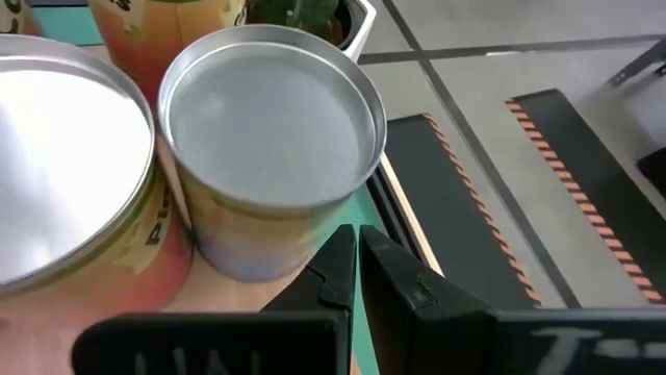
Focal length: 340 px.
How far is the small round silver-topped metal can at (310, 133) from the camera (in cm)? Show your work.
Real size ≈ 6.6 cm
Opposite edges: (180, 175), (383, 111)
Apparent size = √((383 − 180)² + (175 − 111)²) = 213 px
Depth = focal length × real size ÷ apparent size = 340 × 6.6 ÷ 213 = 10.5 cm
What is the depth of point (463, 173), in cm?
156.0
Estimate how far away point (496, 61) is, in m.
2.035
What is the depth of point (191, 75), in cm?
10.4
